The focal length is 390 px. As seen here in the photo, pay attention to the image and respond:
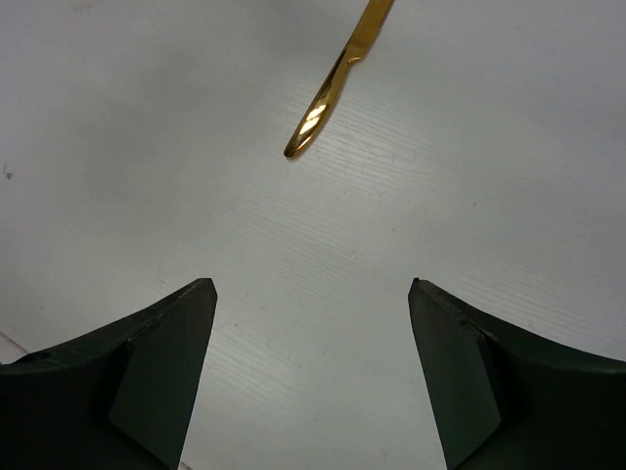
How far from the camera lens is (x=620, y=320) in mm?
256

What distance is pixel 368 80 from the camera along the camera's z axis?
0.316 metres

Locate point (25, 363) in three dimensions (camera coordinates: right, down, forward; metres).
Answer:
(-0.052, 0.024, 0.070)

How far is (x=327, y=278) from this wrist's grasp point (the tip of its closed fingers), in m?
0.157

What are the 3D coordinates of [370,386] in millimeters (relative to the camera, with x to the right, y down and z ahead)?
(45, 114, 287)

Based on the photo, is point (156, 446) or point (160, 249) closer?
point (156, 446)

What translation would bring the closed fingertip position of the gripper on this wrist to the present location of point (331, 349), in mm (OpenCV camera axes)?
(16, 68, 148)

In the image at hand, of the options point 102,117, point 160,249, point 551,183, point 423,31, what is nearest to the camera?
point 551,183

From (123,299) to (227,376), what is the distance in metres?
0.119

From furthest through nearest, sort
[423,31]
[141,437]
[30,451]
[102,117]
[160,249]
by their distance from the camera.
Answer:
1. [102,117]
2. [160,249]
3. [423,31]
4. [141,437]
5. [30,451]

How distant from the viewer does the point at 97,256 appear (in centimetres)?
35.5

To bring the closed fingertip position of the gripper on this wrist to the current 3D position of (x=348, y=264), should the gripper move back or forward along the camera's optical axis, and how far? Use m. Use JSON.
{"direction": "forward", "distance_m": 0.153}

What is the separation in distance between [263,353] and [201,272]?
0.087 m

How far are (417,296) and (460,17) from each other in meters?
0.270

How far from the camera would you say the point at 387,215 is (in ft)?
0.982

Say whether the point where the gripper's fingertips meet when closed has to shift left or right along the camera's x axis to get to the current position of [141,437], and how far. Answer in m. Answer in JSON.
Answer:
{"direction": "left", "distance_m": 0.039}

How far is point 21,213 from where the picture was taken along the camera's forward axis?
0.381 meters

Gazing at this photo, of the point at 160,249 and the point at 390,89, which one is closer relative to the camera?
the point at 390,89

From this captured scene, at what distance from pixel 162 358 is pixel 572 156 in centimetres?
30.0

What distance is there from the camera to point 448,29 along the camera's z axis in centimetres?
30.6

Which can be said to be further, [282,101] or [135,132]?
[135,132]

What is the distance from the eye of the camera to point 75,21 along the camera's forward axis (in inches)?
15.54

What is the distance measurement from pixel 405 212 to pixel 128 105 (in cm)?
27.9

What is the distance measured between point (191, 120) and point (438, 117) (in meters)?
0.214

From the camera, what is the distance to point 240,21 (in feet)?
1.149

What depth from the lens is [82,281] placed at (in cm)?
35.6

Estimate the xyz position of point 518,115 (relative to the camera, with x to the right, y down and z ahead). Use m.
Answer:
(0.157, -0.089, 0.286)
